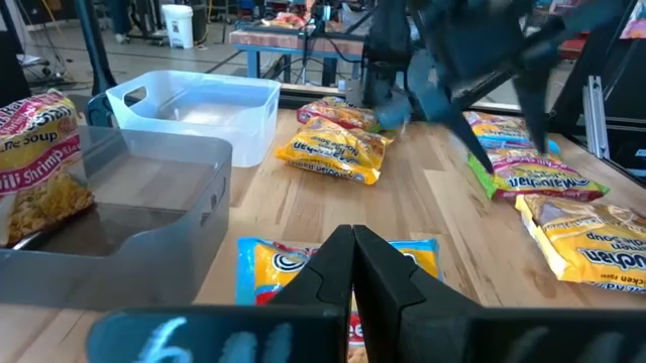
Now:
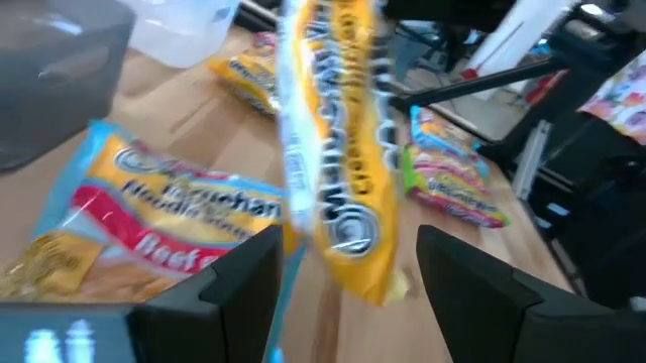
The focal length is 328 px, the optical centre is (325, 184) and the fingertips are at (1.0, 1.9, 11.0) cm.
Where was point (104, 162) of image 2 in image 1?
[266, 270]
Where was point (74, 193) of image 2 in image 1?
[257, 301]
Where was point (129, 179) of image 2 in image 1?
[292, 277]
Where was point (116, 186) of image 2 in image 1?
[285, 285]
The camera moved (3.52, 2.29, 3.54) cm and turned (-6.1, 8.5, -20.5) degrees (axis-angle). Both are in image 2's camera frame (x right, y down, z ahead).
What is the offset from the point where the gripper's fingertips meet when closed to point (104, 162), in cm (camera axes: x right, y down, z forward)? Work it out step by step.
Same point in image 1: (266, 270)
Lens distortion: small
With the camera's turn undone = (266, 270) rotated by (6.1, -8.5, 20.5) degrees = (195, 202)
Shift in x = 195 - 104 = 91 px
Pixels from centre = 195 - 325 = -130 px
Depth = (focal length × move right - pixels from centre × move ahead) / shift = (328 × 3.52 - (-130) × 3.54) / 91 = (1154.56 - (-460.2)) / 91 = 1614.76 / 91 = 17.7 cm
Right of the camera ≈ -12.1 cm
Down from the camera ≈ -1.2 cm
From the fingertips = (right, down, depth) - fingertips = (-12.1, -1.2, 17.7) - (1.0, 1.9, 11.0) = (-13.1, -3.1, 6.7) cm
If I closed now, would that point be between the fingertips? no
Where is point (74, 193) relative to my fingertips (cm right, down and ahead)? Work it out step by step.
Same point in image 1: (257, 301)
Lens distortion: small
With the camera's turn undone = (257, 301) rotated by (6.1, -8.5, 20.5) degrees = (176, 228)
Shift in x = 176 - 74 = 102 px
Pixels from centre = 176 - 325 = -149 px
Depth = (focal length × move right - pixels from centre × move ahead) / shift = (328 × 3.52 - (-149) × 3.54) / 102 = (1154.56 - (-527.46)) / 102 = 1682.02 / 102 = 16.5 cm
Right of the camera ≈ -12.8 cm
Down from the camera ≈ 0.5 cm
From the fingertips = (right, down, depth) - fingertips = (-12.8, 0.5, 16.5) - (1.0, 1.9, 11.0) = (-13.8, -1.4, 5.5) cm
If I closed now, would that point be between the fingertips? no
